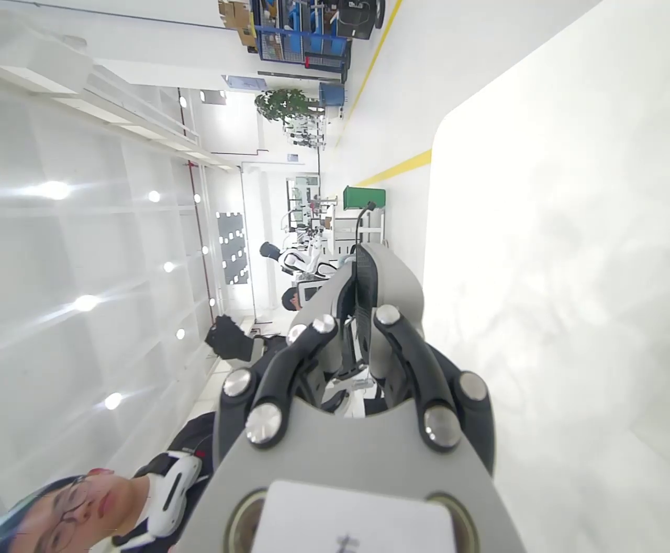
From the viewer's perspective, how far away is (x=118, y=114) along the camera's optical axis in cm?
458.3

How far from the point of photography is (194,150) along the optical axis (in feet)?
20.54

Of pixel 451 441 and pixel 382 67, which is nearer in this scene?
pixel 451 441

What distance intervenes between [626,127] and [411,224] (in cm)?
192.2

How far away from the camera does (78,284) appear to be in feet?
13.87

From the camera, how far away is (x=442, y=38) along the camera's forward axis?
1500 mm

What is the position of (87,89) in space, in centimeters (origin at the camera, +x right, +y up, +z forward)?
(-477.4, 301.6, 412.6)

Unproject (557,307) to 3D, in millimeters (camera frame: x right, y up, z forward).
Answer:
(192, -46, 221)

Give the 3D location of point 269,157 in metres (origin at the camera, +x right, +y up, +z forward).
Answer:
(-2.570, 3.019, 6.971)

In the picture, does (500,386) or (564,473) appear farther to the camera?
(500,386)

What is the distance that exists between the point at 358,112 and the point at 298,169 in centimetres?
380.4

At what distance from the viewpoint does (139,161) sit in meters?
5.55

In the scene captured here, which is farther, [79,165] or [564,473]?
[79,165]

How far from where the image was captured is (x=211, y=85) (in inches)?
184.06

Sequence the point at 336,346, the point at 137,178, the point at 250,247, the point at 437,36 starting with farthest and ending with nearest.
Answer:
the point at 250,247 → the point at 137,178 → the point at 437,36 → the point at 336,346

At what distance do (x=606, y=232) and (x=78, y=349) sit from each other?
667.5 cm

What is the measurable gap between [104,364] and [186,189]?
15.519 ft

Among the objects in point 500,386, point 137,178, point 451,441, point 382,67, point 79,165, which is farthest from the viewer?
point 137,178

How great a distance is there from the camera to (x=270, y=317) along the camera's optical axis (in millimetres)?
7573

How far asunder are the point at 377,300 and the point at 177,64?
20.010 feet

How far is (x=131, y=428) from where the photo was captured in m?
4.89

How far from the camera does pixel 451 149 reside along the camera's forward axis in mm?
374

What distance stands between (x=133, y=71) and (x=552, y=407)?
680.5 centimetres
